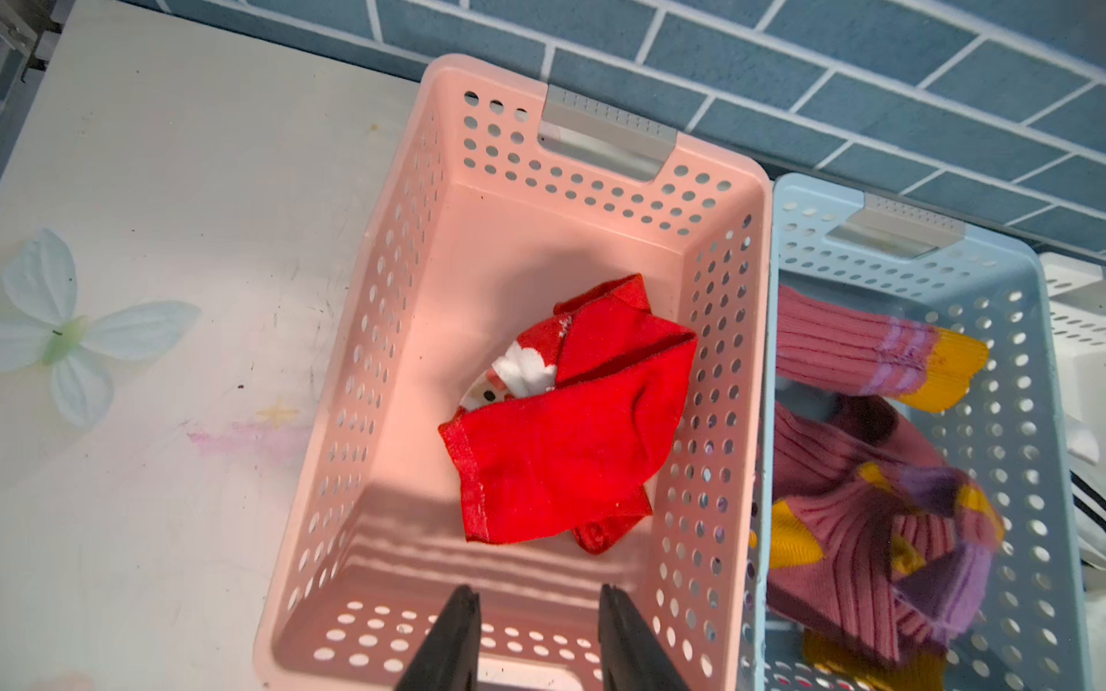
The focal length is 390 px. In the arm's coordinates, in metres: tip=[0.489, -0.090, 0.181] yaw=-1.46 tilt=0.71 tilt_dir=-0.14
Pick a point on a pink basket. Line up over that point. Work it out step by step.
Pink basket: at (413, 197)
Where the gripper would land: (493, 513)
Gap right in the picture ≈ -0.052 m
Gap up in the picture ≈ 0.166 m
Picture right, in the arm's axes = (cos(yaw), sin(yaw)) = (cos(-1.46), sin(-1.46)) = (0.111, -0.994)
Picture up, in the arm's axes = (-sin(yaw), cos(yaw)) = (0.994, 0.111)
Move = gap right · picture right + gap up · picture up = -0.052 · (0.111, -0.994) + 0.166 · (0.994, 0.111) = (0.159, 0.070) m
Goal = tip + move = (0.489, -0.090) + (0.159, 0.070) = (0.648, -0.020) m
Distance to move = √(0.159² + 0.070²) = 0.174 m
Already lined up (within 0.02 m)? 0.174 ≥ 0.02, so no
